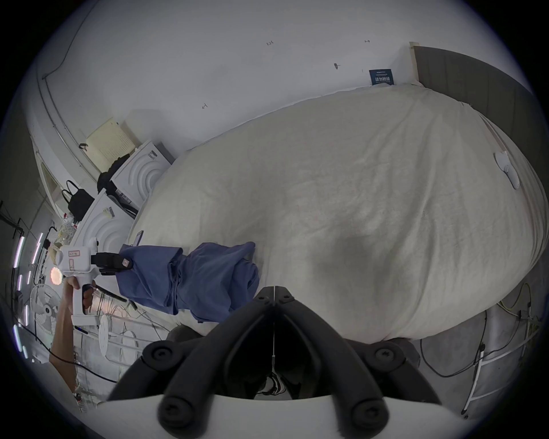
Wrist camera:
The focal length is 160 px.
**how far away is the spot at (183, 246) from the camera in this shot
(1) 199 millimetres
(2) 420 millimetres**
2

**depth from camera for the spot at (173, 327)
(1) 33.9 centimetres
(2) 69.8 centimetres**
1

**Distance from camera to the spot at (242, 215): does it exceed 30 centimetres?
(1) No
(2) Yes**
2

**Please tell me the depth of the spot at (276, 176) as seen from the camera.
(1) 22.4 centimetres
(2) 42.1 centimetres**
2

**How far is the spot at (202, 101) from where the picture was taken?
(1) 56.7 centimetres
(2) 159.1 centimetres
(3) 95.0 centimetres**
3

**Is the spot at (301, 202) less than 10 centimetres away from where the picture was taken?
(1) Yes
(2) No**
2

